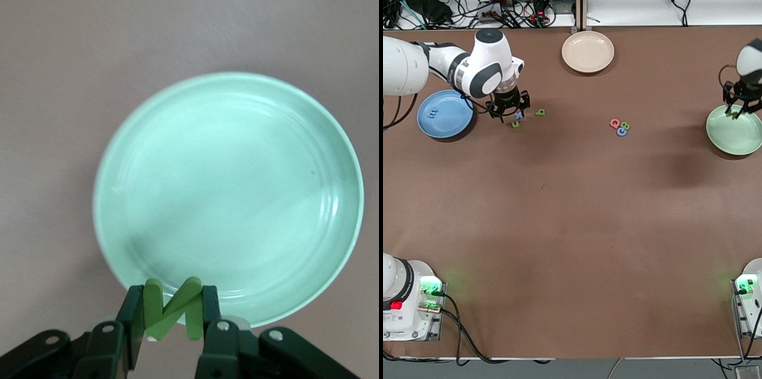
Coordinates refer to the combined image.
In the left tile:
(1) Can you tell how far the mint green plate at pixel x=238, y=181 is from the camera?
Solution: 9.6 inches
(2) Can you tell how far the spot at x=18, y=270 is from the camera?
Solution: 10.4 inches
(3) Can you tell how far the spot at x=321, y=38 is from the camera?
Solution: 8.7 inches
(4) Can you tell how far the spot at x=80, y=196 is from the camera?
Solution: 9.8 inches
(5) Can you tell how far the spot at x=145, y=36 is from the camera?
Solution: 8.6 inches
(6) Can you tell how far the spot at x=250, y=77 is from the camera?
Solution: 7.9 inches
